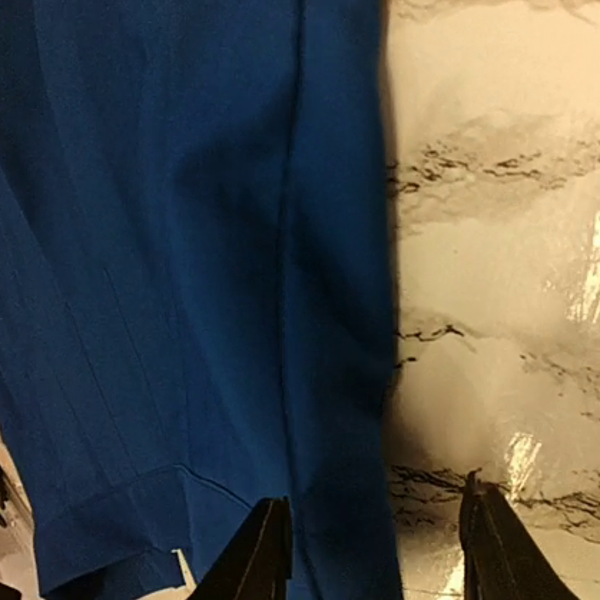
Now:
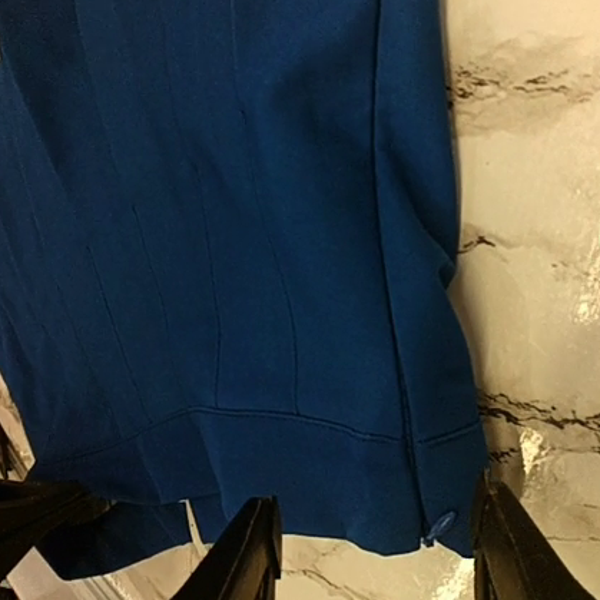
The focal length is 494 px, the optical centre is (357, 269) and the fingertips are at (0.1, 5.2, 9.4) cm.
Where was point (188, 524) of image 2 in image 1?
[181, 570]
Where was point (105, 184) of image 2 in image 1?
[82, 243]
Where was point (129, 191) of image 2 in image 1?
[100, 250]
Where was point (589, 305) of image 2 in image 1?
[557, 396]
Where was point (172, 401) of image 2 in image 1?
[158, 457]
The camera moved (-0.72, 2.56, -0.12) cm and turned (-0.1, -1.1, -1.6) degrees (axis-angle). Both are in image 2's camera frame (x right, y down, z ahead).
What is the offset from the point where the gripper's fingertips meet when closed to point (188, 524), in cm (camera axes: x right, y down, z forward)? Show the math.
In image 1: (181, 570)
Lens distortion: too large to triangulate
Estimated depth ≈ 23.0 cm
Right of the camera ≈ -9.0 cm
Down from the camera ≈ 13.6 cm
Offset = (right, down, depth) - fingertips = (-9.0, 13.6, 23.0) - (0.1, 5.2, 9.4) = (-9.1, 8.4, 13.6) cm
Is that point where the fingertips would close? no
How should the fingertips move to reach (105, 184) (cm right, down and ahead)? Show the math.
In image 1: (82, 243)
Lens distortion: too large to triangulate
Estimated depth ≈ 21.9 cm
Right of the camera ≈ -12.4 cm
Down from the camera ≈ -4.2 cm
Offset = (right, down, depth) - fingertips = (-12.4, -4.2, 21.9) - (0.1, 5.2, 9.4) = (-12.5, -9.4, 12.5) cm
Is that point where the fingertips would close? no
